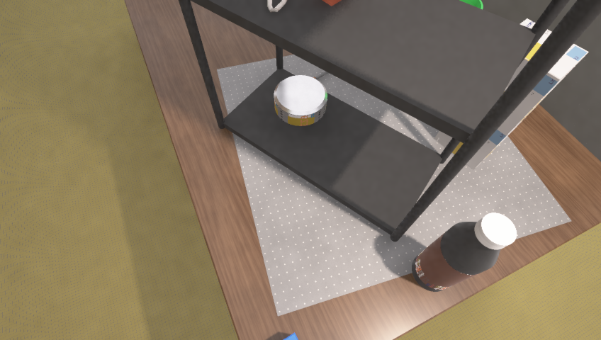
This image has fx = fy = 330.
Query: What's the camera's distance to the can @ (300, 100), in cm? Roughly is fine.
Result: 51 cm
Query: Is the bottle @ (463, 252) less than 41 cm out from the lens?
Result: Yes
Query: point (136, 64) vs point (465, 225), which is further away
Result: Point (136, 64)
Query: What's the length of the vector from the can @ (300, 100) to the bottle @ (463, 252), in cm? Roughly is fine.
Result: 31 cm
